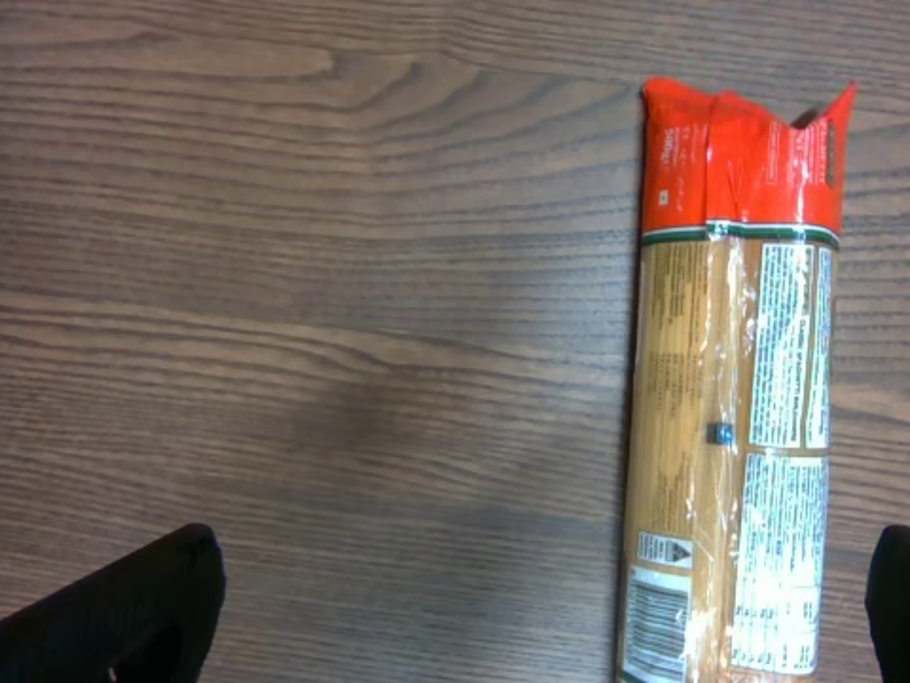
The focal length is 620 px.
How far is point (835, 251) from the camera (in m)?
0.236
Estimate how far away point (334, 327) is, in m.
0.272
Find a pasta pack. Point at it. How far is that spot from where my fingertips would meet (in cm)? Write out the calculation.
Where the fingertips would meet: pixel (530, 562), depth ~ 9.5 cm
Pasta pack: pixel (732, 380), depth ~ 22.8 cm
Forward = object depth - fingertip depth = 22.8 - 9.5 = 13.3 cm
Right of the fingertips ~ 7.4 cm
Down from the fingertips ~ -2.0 cm
Distance = sqrt(forward**2 + right**2 + down**2) = sqrt(13.3**2 + 7.4**2 + (-2.0)**2) = 15.4 cm
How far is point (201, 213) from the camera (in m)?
0.273
